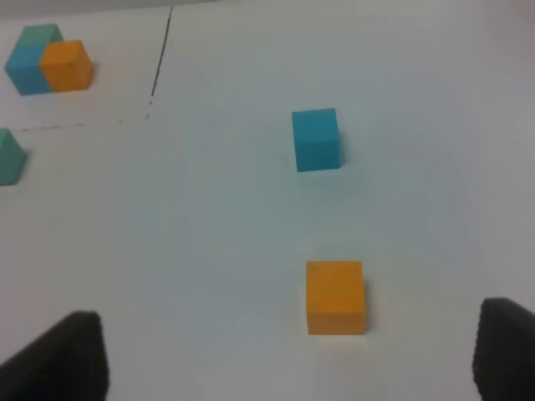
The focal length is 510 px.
Would a small leftward step of the gripper, as seen by the wrist camera, shrink its side-to-side gap to the blue block at (316,135)?
=> No.
After a quarter turn clockwise of the image, which of the blue block at (316,135) or the orange cube at (335,283) lies closer to the right edge?
=> The blue block.
Judged from the camera's view, is the sentence 'the teal-green cube at (12,154) is not on the gripper's left' false or true?
=> False.
Does a tool sliding straight from the blue block at (316,135) to the teal-green cube at (12,154) move toward the image's right edge?
=> No.
